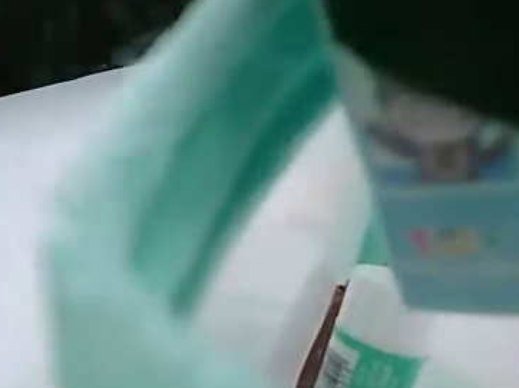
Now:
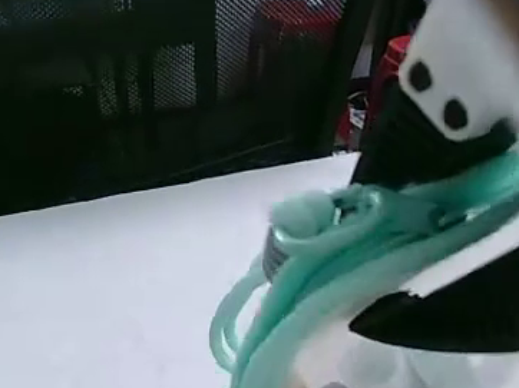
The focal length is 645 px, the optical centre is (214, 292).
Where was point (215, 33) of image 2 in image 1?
out of view
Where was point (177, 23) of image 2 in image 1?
out of view
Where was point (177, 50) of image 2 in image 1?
out of view
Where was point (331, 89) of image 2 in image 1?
out of view
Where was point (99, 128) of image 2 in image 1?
out of view
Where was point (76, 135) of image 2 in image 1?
out of view
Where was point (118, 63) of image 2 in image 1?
out of view
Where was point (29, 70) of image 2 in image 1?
out of view
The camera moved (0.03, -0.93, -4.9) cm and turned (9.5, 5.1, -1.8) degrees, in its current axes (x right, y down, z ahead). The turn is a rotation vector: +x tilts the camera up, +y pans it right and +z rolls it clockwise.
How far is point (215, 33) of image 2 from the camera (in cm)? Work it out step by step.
In image 1: out of view, so can't triangulate
Depth ~ 57.2 cm
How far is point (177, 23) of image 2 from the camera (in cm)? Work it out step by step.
In image 1: out of view, so can't triangulate
Depth ~ 55.1 cm
